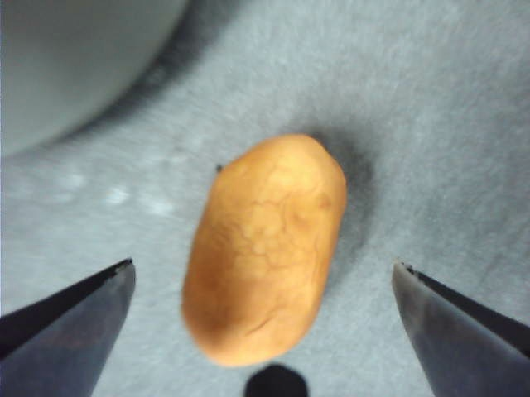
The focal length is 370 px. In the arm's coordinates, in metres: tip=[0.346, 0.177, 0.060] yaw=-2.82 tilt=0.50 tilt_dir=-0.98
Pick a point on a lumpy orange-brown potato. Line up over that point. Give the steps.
Lumpy orange-brown potato: at (267, 231)
Spot straight below the gripper: (271, 269)
Error right in the picture ≈ 0.000 m
Error up in the picture ≈ 0.013 m
Picture right, in the arm's axes = (cos(yaw), sin(yaw)) = (cos(-2.82), sin(-2.82)) = (-0.949, -0.316)
Picture up, in the arm's axes = (-sin(yaw), cos(yaw)) = (0.316, -0.949)
Move = error right * picture right + error up * picture up = 0.000 * (-0.949, -0.316) + 0.013 * (0.316, -0.949) = (0.004, -0.012) m
New position = tip + move = (0.346, 0.177) + (0.004, -0.012) = (0.350, 0.165) m
Length of the move = sqrt(0.004^2 + (-0.012)^2) = 0.013 m
Already lined up (within 0.02 m)? 0.013 < 0.02, so yes
